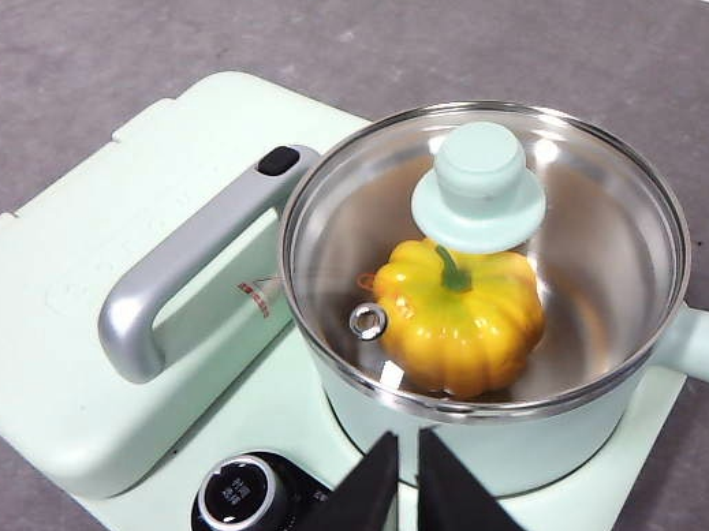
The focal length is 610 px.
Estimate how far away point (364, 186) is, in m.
0.280
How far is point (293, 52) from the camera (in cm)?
58.5
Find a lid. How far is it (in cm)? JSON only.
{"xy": [605, 258], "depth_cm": 26.0}
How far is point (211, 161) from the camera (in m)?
0.367
